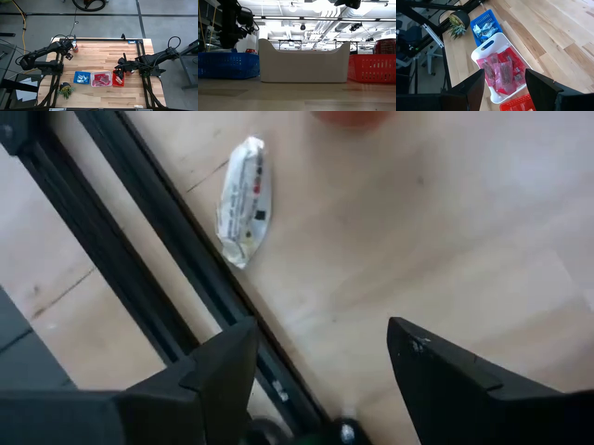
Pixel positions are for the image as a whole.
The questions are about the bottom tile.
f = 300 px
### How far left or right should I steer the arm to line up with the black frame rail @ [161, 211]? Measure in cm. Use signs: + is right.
-10.0

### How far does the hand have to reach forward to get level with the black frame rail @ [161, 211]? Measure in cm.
10.3

